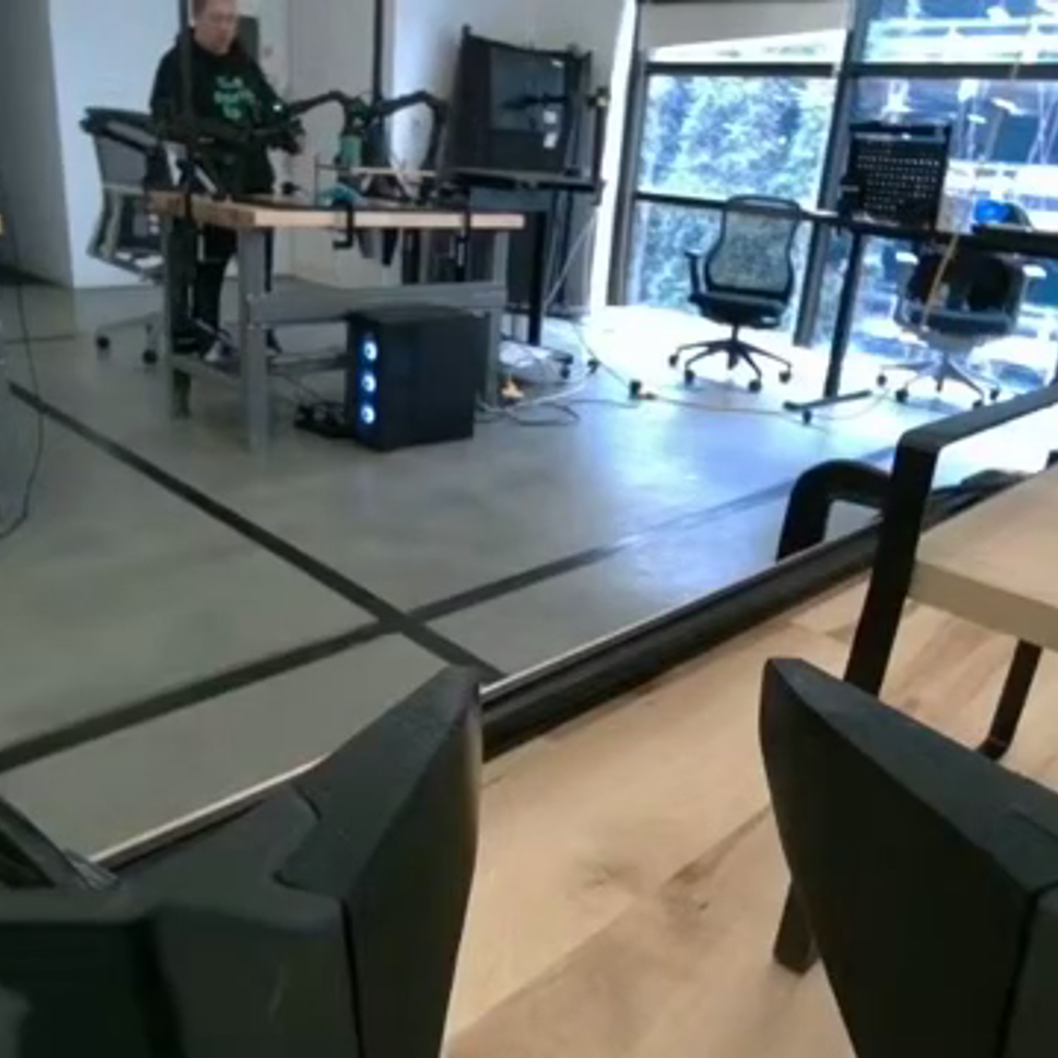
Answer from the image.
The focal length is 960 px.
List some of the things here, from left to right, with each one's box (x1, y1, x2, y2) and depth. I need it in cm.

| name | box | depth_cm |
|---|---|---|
| wooden workbench | [150, 191, 526, 232] | 302.8 |
| black computer tower | [347, 306, 491, 450] | 339.6 |
| black desk | [444, 168, 602, 347] | 382.0 |
| black monitor | [447, 32, 591, 173] | 364.4 |
| black office chair | [667, 197, 805, 391] | 472.2 |
| black office chair | [893, 244, 1026, 406] | 369.7 |

